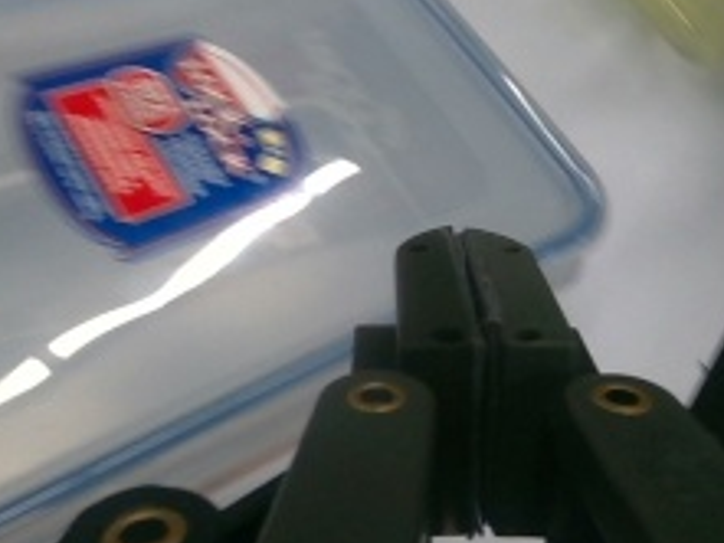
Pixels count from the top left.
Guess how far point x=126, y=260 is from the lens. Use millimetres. Looks like 214 mm.
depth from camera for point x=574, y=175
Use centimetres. The camera is 27.9 cm from point x=574, y=175.
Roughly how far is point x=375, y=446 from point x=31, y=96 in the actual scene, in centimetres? It comes to 20.7 cm.
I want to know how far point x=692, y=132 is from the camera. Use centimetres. 31.2 cm, roughly.
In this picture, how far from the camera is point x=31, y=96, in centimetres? Approximately 23.3 cm.
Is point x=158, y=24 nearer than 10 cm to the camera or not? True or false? false
